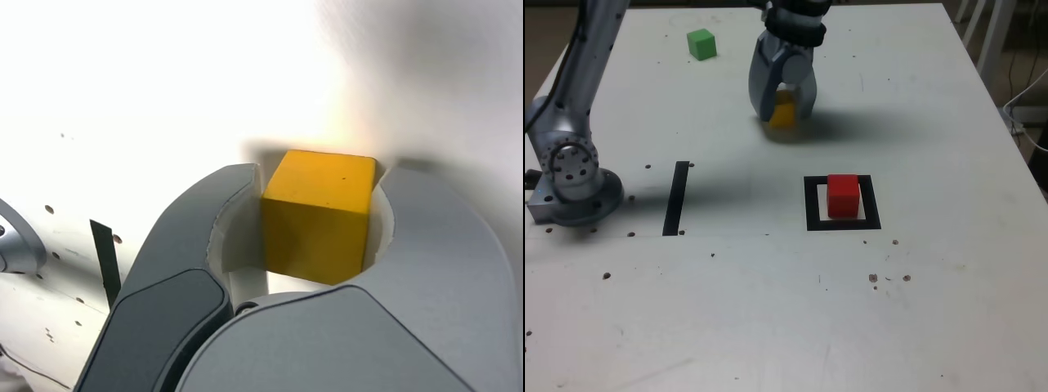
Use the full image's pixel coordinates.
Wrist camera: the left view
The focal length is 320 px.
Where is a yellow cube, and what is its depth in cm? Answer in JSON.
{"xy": [318, 237], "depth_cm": 11.3}
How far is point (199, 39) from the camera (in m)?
0.134
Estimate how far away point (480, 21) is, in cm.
10.0
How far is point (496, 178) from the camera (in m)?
0.125
